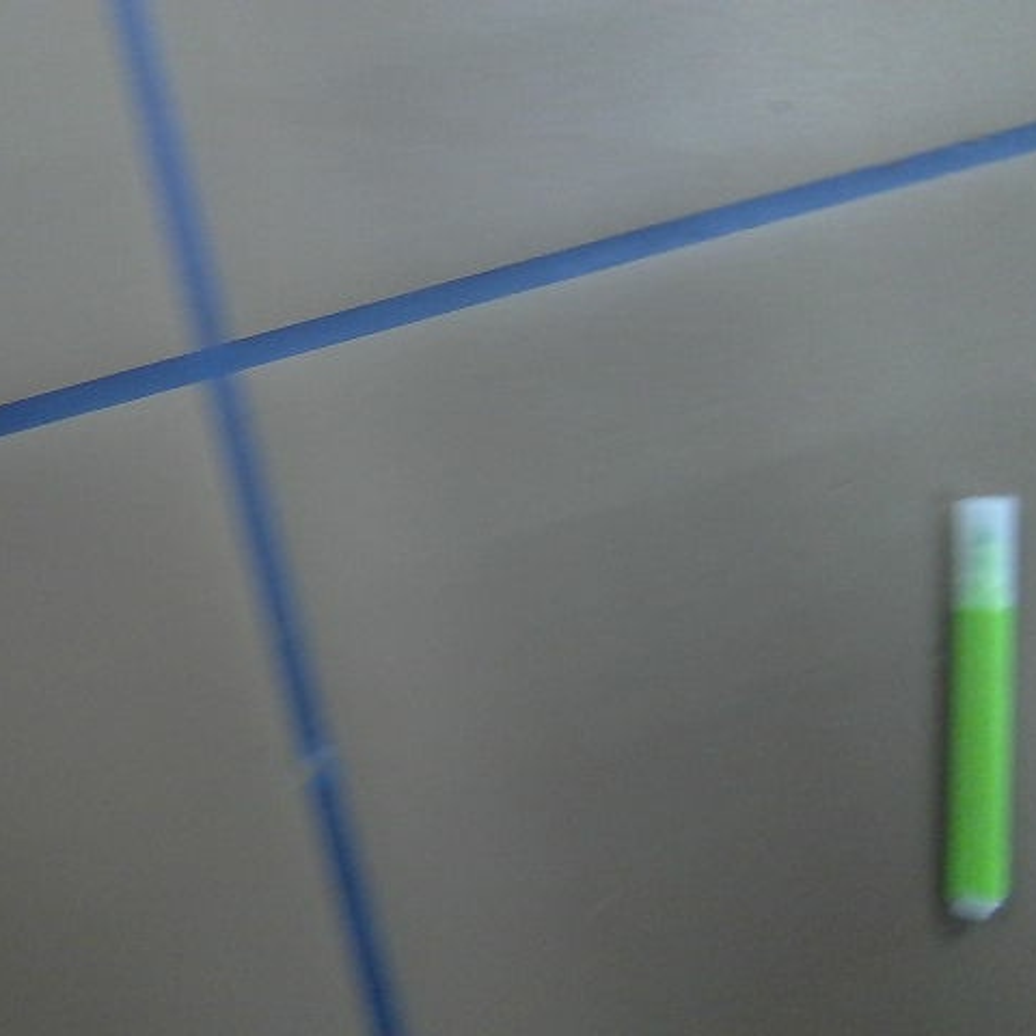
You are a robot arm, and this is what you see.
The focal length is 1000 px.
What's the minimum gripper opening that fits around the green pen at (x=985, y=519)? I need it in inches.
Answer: Approx. 0.8 in.
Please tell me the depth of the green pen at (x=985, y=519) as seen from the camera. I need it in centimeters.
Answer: Approx. 33.6 cm.
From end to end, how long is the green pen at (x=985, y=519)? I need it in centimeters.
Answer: Approx. 14.0 cm.
